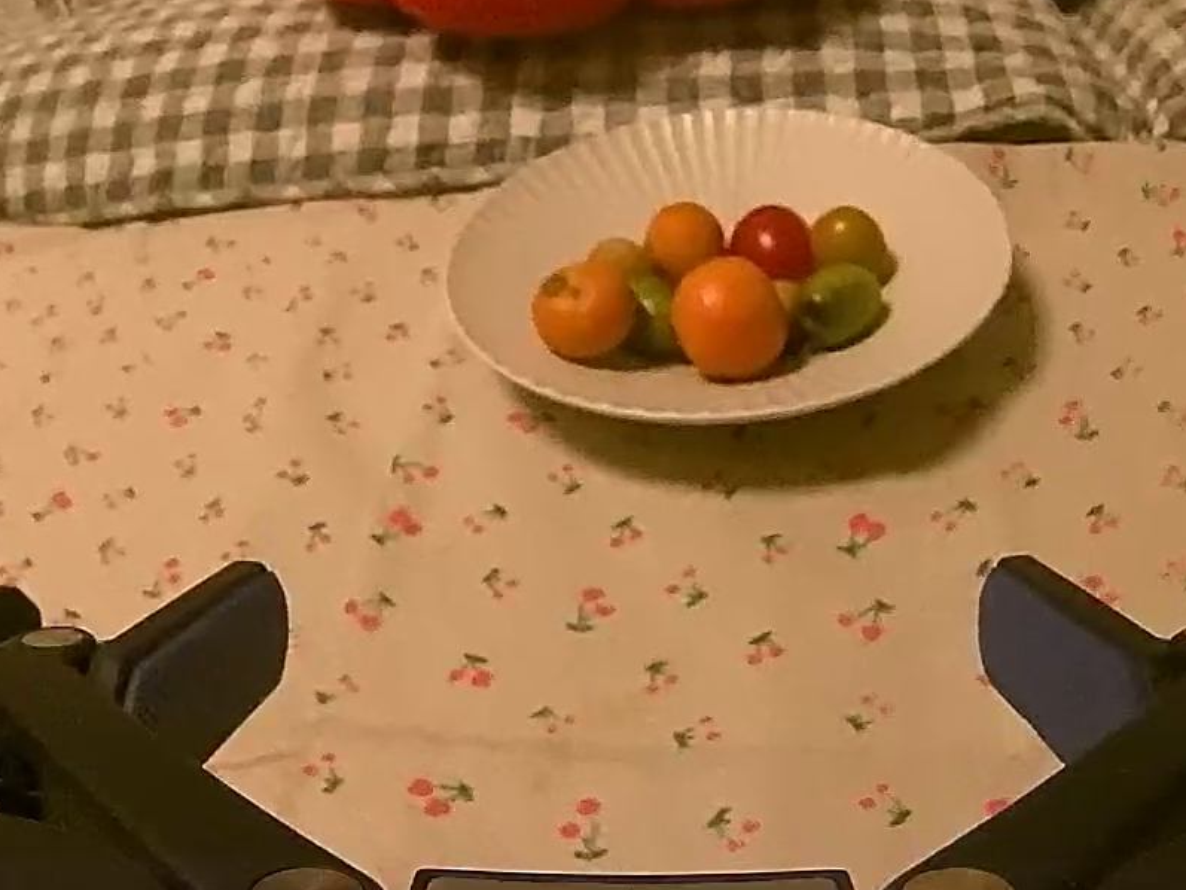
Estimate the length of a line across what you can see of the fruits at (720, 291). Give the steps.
Real size ≈ 12.1 cm
Endpoints: (539, 286), (884, 296)
Size in the image = √((884 - 539)² + (296 - 286)²) = 345 px
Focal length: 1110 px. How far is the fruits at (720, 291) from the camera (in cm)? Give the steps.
Depth = focal length · real size / size in the image = 1110 · 12.1 / 345 = 38.9 cm
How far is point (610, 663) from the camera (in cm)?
31.0
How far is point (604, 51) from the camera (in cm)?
55.7
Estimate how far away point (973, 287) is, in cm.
38.0
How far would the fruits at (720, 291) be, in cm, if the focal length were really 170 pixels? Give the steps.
Depth = focal length · real size / size in the image = 170 · 12.1 / 345 = 6.0 cm
